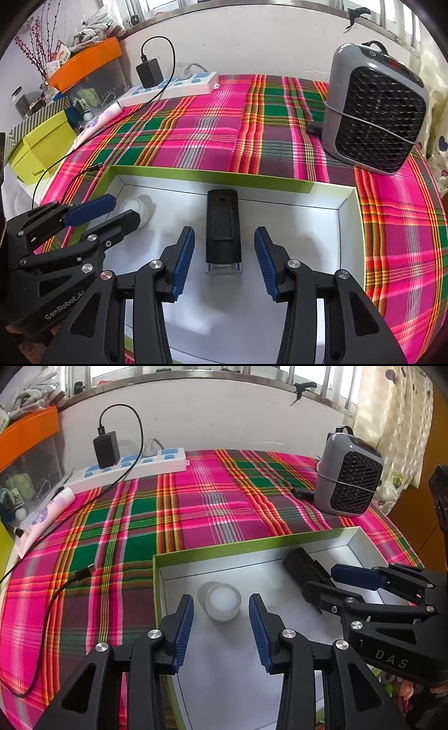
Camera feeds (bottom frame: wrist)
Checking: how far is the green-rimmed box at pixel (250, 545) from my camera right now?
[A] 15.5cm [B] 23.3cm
[A] 15.5cm
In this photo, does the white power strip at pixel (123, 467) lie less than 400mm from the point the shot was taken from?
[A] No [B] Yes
[B] Yes
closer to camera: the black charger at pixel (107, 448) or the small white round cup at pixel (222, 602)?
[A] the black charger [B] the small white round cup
[B] the small white round cup
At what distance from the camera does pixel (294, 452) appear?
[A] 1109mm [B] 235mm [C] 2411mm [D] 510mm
[D] 510mm
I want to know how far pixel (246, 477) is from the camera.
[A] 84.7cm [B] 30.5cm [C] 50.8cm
[B] 30.5cm
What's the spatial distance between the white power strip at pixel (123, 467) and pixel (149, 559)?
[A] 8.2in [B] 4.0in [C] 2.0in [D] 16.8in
[A] 8.2in
